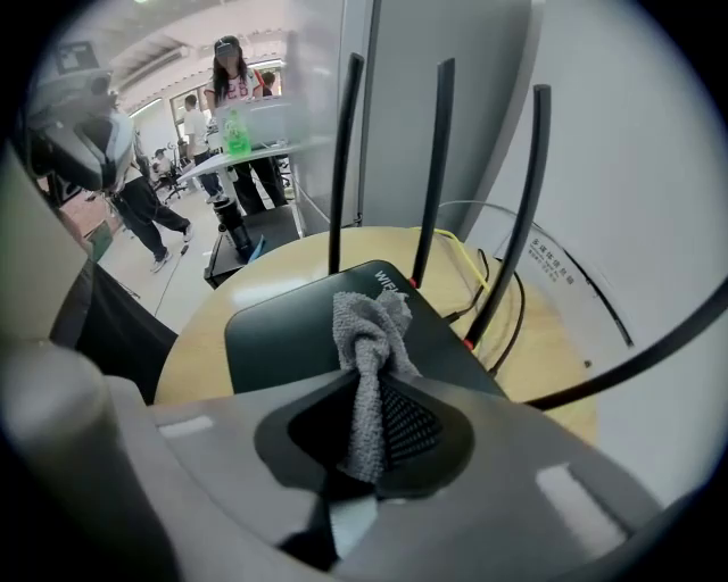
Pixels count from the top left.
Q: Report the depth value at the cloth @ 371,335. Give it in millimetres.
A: 111 millimetres from the camera.
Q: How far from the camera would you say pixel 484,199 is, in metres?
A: 0.483 metres, roughly.
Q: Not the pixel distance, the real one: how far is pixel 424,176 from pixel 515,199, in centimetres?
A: Roughly 20.7 centimetres in a straight line.
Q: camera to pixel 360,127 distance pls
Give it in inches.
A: About 8.7 inches from the camera.
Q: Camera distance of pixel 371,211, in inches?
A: It's roughly 14.4 inches from the lens.
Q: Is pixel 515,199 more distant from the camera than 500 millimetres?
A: no
